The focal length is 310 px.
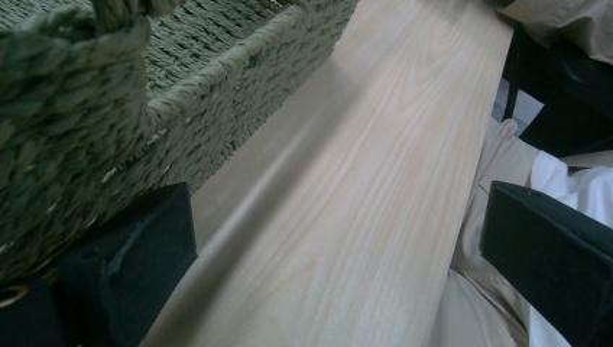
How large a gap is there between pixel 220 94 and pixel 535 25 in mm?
429

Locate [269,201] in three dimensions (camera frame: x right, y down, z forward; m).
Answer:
(-0.019, 0.014, 0.162)

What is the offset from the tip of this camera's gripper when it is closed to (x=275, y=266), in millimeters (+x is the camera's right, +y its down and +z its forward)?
(-24, 36, 34)

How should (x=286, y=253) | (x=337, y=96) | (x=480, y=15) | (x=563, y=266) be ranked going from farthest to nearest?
(x=480, y=15)
(x=337, y=96)
(x=286, y=253)
(x=563, y=266)

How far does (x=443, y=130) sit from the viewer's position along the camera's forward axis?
0.795 ft

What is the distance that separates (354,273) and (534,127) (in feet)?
1.50

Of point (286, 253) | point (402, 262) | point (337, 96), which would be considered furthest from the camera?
point (337, 96)

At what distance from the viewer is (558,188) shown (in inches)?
13.23

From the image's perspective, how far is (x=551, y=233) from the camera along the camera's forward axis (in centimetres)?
7.2

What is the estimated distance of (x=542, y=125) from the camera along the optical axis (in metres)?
0.46

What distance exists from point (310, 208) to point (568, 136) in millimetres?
486

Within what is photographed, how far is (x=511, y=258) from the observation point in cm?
8.4

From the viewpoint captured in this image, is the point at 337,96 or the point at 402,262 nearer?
the point at 402,262

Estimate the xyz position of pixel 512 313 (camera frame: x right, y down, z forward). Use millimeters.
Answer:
(184, 125, 278)

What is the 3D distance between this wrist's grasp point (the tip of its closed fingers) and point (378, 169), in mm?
93

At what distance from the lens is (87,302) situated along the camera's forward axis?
0.06 metres

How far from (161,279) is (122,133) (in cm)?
3.5

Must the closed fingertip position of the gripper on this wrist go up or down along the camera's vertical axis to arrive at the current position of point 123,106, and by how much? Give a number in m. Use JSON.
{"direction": "up", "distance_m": 0.020}

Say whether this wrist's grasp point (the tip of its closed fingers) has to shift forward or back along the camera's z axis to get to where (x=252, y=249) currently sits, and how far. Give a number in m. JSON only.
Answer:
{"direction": "forward", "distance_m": 0.034}

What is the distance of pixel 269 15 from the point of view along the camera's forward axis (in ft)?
0.74

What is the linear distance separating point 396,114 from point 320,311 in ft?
0.49

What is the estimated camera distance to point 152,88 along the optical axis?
0.17 m

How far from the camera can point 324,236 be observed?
16.4 centimetres

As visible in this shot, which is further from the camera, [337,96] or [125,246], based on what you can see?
[337,96]

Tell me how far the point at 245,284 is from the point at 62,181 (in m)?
0.09

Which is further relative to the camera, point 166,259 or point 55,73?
point 166,259

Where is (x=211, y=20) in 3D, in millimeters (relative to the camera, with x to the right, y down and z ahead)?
(-62, -100, 204)
